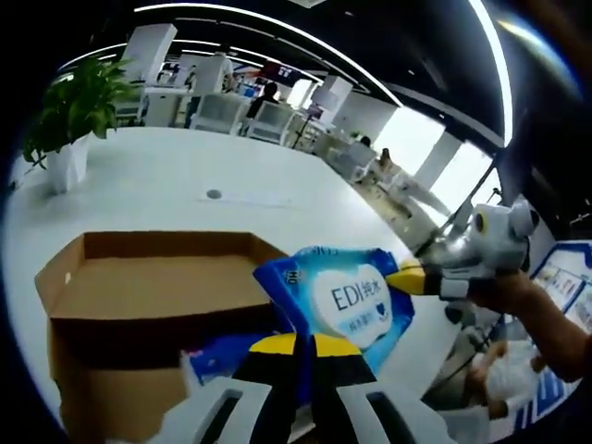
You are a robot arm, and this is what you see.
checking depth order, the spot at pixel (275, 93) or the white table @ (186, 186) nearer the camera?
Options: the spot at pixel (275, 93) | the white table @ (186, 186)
the white table @ (186, 186)
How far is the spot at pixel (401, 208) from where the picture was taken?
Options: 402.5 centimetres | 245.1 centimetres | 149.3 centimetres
402.5 centimetres
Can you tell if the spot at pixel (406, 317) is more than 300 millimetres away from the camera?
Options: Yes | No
No
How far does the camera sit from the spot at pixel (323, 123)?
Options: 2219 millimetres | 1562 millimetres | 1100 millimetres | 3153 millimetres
3153 millimetres
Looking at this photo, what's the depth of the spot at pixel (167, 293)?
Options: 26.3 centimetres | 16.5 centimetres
16.5 centimetres
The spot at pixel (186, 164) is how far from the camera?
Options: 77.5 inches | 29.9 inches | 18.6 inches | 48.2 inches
18.6 inches
